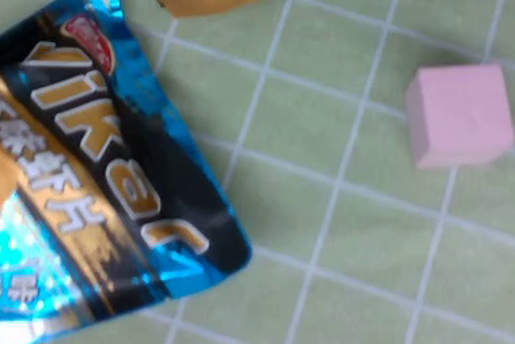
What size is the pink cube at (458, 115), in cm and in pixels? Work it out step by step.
Actual size ≈ 4.7 cm
Opposite edges: (406, 119), (511, 112)
Apparent size = √((511 − 406)² + (119 − 112)²) = 105 px
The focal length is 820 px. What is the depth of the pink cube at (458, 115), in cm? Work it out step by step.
Depth = focal length × actual size ÷ apparent size = 820 × 4.7 ÷ 105 = 36.7 cm
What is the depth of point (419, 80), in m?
0.358
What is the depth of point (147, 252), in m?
0.336
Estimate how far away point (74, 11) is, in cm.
37.8
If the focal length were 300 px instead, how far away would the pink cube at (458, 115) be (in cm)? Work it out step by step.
Depth = focal length × actual size ÷ apparent size = 300 × 4.7 ÷ 105 = 13.4 cm
